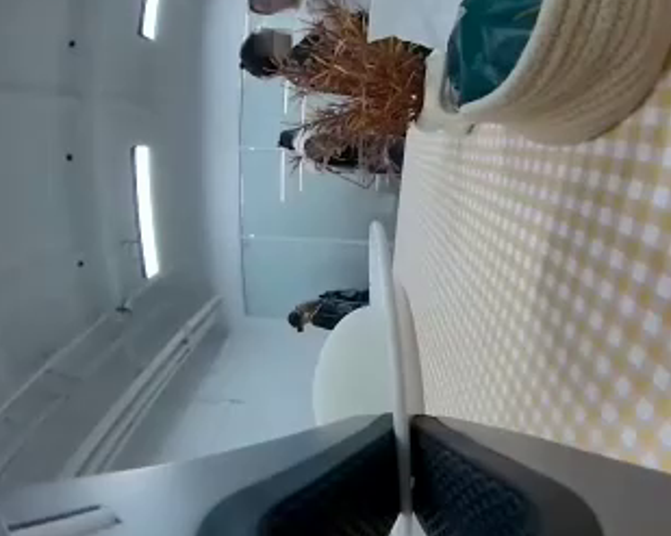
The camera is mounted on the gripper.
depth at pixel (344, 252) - 13.2 ft
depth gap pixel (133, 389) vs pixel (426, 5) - 7.9 ft
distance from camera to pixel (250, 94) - 11.6 ft
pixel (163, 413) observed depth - 10.2 ft
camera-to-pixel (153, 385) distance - 9.3 ft
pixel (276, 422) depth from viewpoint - 9.9 ft
